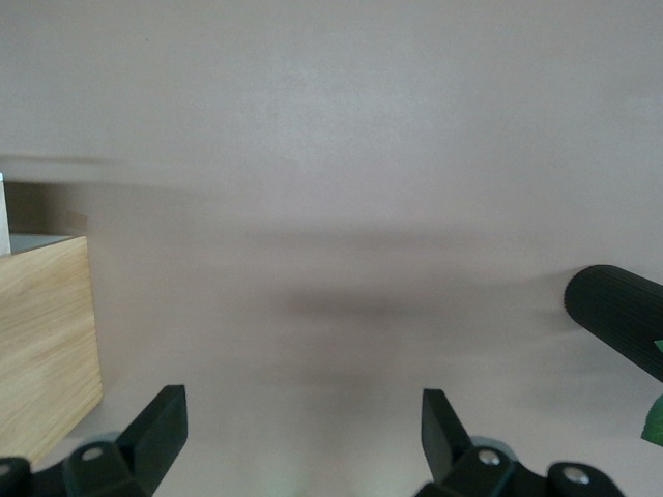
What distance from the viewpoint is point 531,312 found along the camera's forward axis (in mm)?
569

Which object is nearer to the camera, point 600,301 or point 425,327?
point 600,301

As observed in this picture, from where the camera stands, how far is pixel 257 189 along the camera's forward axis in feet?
1.77

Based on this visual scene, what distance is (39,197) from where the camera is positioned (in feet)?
1.79

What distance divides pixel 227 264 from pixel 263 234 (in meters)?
0.07

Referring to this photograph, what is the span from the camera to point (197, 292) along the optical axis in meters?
0.57

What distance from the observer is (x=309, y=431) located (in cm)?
61.9

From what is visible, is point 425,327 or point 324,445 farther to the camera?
point 324,445

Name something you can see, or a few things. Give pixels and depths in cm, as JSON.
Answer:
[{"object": "cabinet", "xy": [42, 331], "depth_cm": 48.1}]

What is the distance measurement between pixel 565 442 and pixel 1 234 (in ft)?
2.64

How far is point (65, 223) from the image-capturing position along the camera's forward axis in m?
0.55

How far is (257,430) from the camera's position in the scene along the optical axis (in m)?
0.62

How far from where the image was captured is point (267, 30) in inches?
19.52

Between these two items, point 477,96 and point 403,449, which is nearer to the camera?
point 477,96

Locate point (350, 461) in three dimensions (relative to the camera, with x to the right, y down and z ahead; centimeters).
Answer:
(2.6, 33.4, 63.0)

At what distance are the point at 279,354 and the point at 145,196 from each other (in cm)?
29.1

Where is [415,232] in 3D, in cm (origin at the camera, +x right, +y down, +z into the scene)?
(11.1, -2.4, 54.7)

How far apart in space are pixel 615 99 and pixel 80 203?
72.0cm
